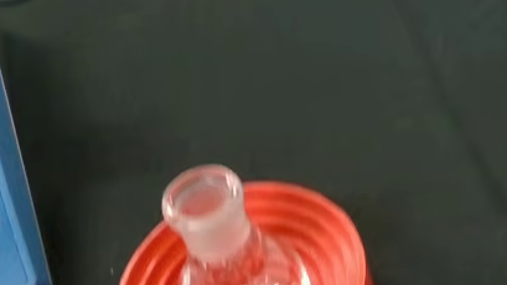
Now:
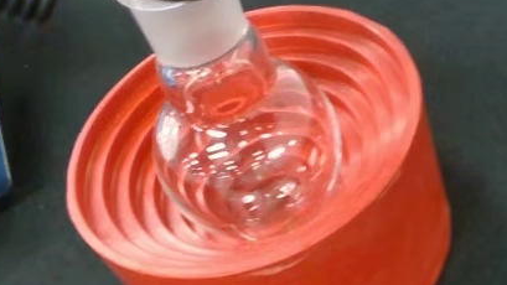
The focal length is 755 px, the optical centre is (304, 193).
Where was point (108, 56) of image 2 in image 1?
[123, 173]
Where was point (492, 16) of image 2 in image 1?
[424, 169]
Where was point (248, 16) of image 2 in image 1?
[244, 187]
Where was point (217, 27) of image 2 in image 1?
[230, 233]
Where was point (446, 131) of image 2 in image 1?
[386, 265]
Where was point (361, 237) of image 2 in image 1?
out of view
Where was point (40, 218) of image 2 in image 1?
out of view
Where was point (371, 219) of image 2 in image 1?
out of view
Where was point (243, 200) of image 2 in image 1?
out of view
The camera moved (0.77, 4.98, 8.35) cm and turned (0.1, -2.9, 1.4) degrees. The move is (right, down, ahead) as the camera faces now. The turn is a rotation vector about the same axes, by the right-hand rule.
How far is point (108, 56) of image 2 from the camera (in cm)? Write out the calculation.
Same point in image 1: (123, 173)
Lens distortion: small
Without the rotation = (123, 173) rotated by (-0.1, 2.9, -1.4) degrees = (163, 178)
Disparity in y = 178 − 56 = 122 px
Pixels from centre = 178 − 193 = -15 px
Depth = (focal length × move down − pixels from centre × move ahead) ÷ disparity = (755 × 4.98 − (-15) × 8.35) ÷ 122 = (3759.9 − (-125.25)) ÷ 122 = 3885.15 ÷ 122 = 31.8 cm
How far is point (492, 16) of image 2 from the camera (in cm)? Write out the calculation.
Same point in image 1: (424, 169)
Lens distortion: small
Without the rotation = (424, 169) rotated by (-0.1, 2.9, -1.4) degrees = (463, 167)
Disparity in y = 167 − 16 = 151 px
Pixels from centre = 167 − 193 = -26 px
Depth = (focal length × move down − pixels from centre × move ahead) ÷ disparity = (755 × 4.98 − (-26) × 8.35) ÷ 151 = (3759.9 − (-217.1)) ÷ 151 = 3977 ÷ 151 = 26.3 cm
